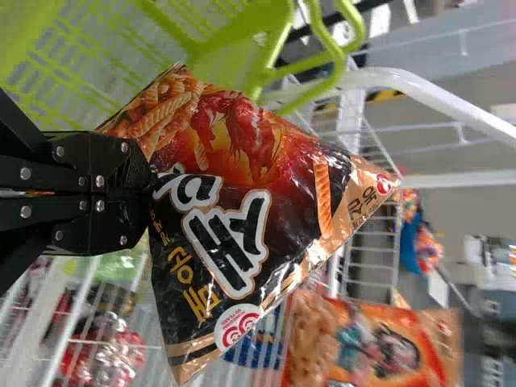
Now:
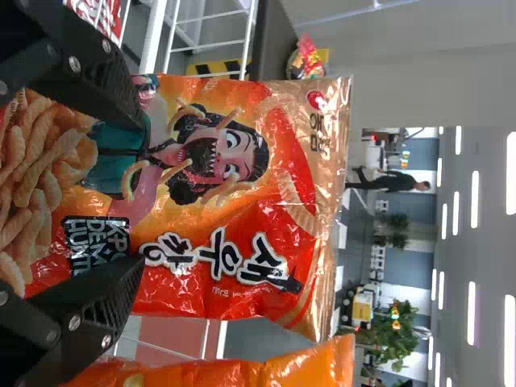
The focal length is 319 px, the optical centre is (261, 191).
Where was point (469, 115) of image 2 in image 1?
out of view
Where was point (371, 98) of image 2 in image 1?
[466, 212]
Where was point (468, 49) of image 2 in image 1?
out of view
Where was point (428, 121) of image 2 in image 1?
out of view
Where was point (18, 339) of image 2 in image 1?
on the gripper
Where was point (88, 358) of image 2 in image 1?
on the gripper
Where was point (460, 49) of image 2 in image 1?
out of view
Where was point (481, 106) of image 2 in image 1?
out of view
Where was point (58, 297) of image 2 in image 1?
on the gripper
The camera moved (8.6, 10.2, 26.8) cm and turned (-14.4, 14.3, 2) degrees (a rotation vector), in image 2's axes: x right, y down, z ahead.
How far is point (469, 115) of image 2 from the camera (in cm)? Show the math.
Match in image 1: out of view, so can't triangulate
Depth by eye ≈ 164.3 cm
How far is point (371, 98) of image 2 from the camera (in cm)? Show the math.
Match in image 1: (466, 212)
Lens distortion: small
Without the rotation = (466, 212) rotated by (14.4, -14.3, -2) degrees = (369, 128)
Shift in y = 128 − 98 = 30 px
Pixels from centre = 128 − 191 = -63 px
Depth = (focal length × move down − pixels from centre × move ahead) / shift = (319 × 10.2 − (-63) × 26.8) / 30 = (3253.8 − (-1688.4)) / 30 = 4942.2 / 30 = 164.7 cm
